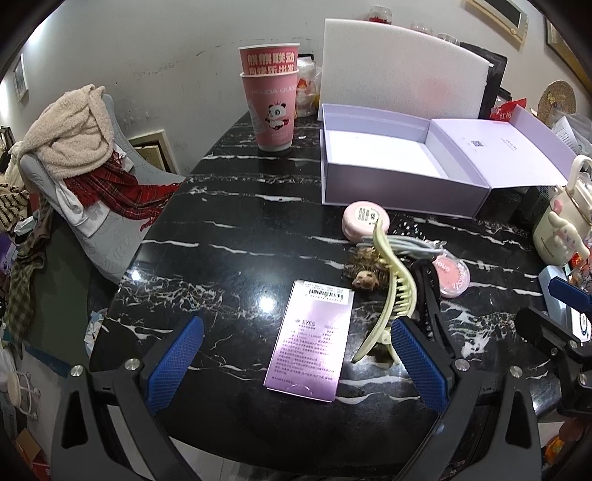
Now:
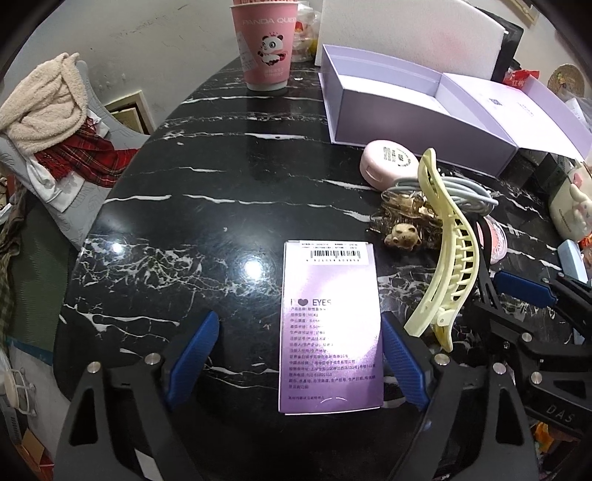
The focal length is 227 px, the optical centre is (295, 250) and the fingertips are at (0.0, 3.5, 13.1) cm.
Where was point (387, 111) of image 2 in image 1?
[365, 177]
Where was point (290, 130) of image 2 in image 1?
[290, 192]
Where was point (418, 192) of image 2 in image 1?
[374, 249]
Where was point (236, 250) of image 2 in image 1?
[246, 288]
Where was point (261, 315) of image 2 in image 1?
[261, 332]
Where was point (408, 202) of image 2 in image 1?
[368, 255]
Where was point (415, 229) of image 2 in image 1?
[373, 275]
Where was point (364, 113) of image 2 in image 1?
[346, 180]
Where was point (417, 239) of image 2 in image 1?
[374, 282]
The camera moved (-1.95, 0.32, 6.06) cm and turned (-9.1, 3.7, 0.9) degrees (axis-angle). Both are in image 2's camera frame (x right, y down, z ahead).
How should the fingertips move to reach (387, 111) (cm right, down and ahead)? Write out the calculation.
Same point in image 1: (365, 177)
Lens distortion: too large to triangulate
Depth by eye ≈ 15.4 cm
Right of the camera ≈ 7.8 cm
Down from the camera ≈ -11.7 cm
From the fingertips = (right, down, depth) - fingertips = (7.8, -11.7, 15.4) - (0.0, 3.5, 13.1) = (7.8, -15.2, 2.3) cm
Between the fingers? no
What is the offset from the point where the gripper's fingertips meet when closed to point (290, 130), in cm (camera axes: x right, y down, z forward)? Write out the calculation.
Same point in image 1: (290, 192)
Lens distortion: too large to triangulate
Depth by eye ≈ 20.0 cm
Right of the camera ≈ -0.5 cm
Down from the camera ≈ -11.7 cm
From the fingertips = (right, down, depth) - fingertips = (-0.5, -11.7, 20.0) - (0.0, 3.5, 13.1) = (-0.5, -15.2, 6.9) cm
Between the fingers? no
